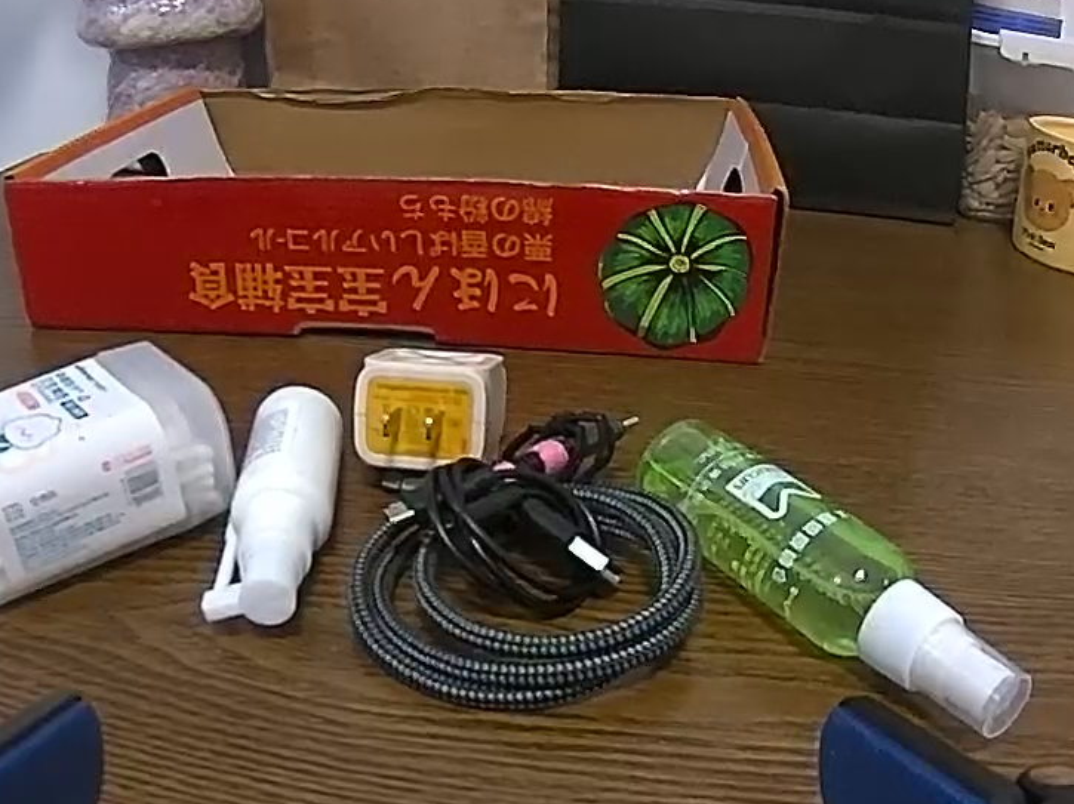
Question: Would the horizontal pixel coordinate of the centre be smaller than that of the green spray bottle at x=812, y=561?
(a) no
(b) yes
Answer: b

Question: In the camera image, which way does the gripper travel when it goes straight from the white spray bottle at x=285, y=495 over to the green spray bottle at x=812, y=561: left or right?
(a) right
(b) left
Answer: a

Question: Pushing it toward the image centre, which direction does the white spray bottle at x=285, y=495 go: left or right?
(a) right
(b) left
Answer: a

